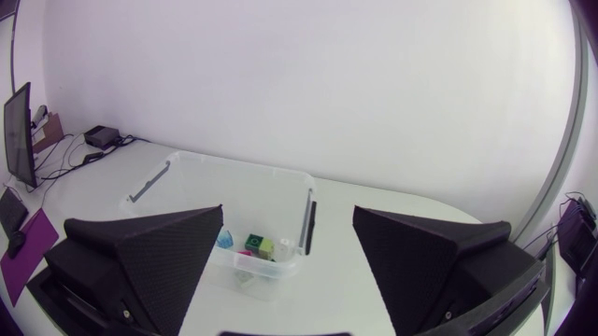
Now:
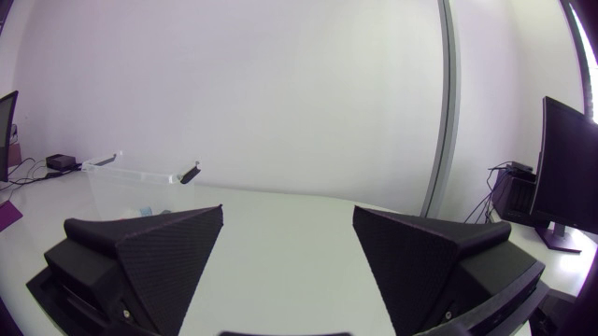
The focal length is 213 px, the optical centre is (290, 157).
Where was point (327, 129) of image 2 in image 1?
[452, 124]
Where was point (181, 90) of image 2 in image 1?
[261, 47]
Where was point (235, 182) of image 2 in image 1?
[332, 172]
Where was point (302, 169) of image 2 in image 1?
[414, 166]
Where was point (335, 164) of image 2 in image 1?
[449, 165]
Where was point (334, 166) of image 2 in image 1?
[447, 167]
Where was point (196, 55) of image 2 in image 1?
out of view
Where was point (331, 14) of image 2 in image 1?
out of view
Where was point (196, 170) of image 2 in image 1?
[314, 211]
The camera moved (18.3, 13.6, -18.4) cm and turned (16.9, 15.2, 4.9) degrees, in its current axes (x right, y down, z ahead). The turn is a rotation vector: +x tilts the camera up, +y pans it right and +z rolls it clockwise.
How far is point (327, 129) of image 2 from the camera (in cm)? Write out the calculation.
Same point in image 1: (452, 124)
Lens distortion: too large to triangulate
Estimated depth ≈ 78.4 cm
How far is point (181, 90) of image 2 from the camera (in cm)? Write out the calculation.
Same point in image 1: (261, 47)
Lens distortion: too large to triangulate
Estimated depth ≈ 72.1 cm
